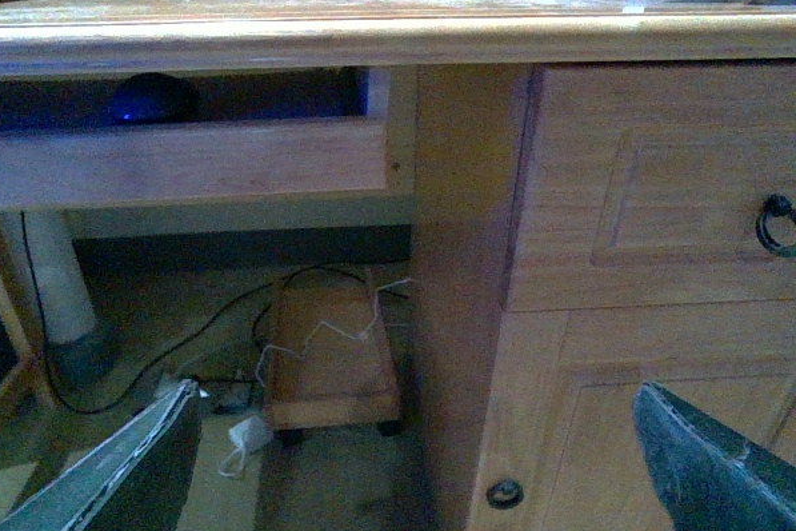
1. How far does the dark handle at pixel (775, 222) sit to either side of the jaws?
right by 31 cm
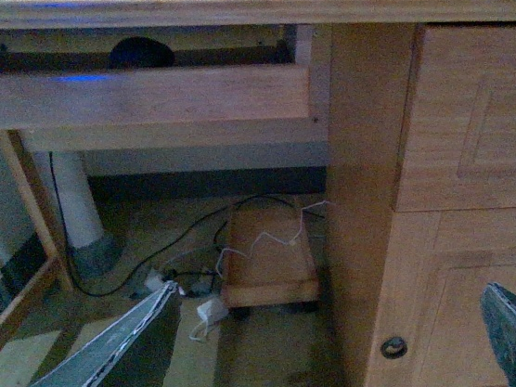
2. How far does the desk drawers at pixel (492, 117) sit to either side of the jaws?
right by 19 cm
